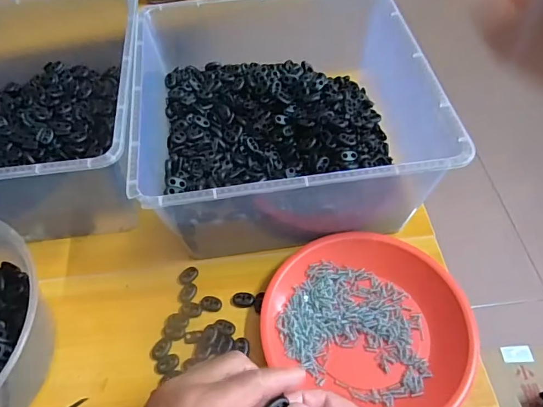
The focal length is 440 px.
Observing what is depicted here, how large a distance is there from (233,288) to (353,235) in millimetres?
139

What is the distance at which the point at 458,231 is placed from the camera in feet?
3.736

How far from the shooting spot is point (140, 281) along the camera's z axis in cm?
47.7

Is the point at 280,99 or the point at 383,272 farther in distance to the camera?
the point at 280,99

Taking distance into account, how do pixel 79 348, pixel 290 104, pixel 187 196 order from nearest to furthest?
1. pixel 187 196
2. pixel 79 348
3. pixel 290 104

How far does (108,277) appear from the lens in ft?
1.584

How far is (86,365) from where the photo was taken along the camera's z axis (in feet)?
1.391

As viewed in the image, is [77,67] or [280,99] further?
[77,67]

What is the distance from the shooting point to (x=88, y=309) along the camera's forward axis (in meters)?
0.456

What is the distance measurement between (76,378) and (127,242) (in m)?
0.154

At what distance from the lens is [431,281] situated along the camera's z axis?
0.440 meters

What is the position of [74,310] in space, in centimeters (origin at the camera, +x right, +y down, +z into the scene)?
(-20.4, 11.1, 45.5)

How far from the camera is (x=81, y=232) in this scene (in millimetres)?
515

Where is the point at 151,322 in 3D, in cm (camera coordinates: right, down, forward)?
(-12.2, 12.1, 44.7)

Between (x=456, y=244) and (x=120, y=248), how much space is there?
0.905 m

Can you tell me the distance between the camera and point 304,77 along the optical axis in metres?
0.573

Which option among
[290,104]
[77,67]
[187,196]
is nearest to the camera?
[187,196]

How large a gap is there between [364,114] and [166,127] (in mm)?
242

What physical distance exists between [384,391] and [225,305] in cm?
17.2

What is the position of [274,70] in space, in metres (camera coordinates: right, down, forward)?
(0.004, -0.174, 0.581)

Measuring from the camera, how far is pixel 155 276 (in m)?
0.478

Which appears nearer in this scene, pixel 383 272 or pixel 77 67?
pixel 383 272

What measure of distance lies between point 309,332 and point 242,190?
0.519ft
